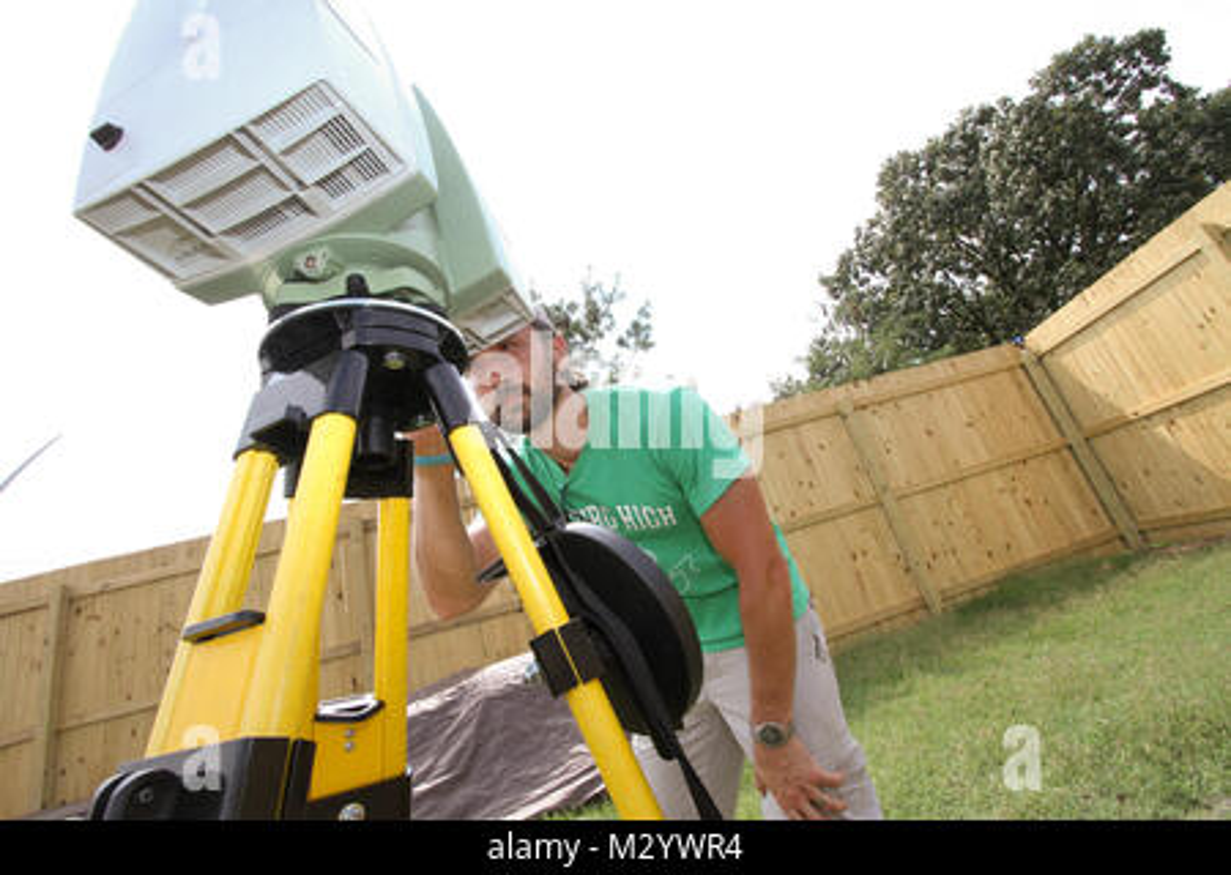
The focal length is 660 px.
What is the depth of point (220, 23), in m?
0.731
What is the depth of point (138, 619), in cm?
381.2
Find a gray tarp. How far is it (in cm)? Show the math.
Location: (496, 747)
Opposite edges: (408, 734), (594, 766)
Size in the image = √((594 − 408)² + (766 − 734)²) = 189 px
Actual size ≈ 84.2 cm
Distance from the camera = focal length × actual size / size in the image = 660 × 84.2 / 189 = 294.0 cm
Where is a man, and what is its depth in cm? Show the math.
Location: (693, 542)
Opposite edges: (485, 351), (874, 816)
Size in the image = √((874 − 485)² + (816 − 351)²) = 606 px
Actual size ≈ 109.6 cm
Distance from the camera = focal length × actual size / size in the image = 660 × 109.6 / 606 = 119.4 cm
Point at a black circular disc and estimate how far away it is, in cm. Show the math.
Location: (636, 613)
Opposite edges: (578, 523), (685, 712)
Size in the image = √((685 − 578)² + (712 − 523)²) = 217 px
Actual size ≈ 20.2 cm
Distance from the camera = focal length × actual size / size in the image = 660 × 20.2 / 217 = 61.4 cm
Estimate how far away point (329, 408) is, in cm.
63.7
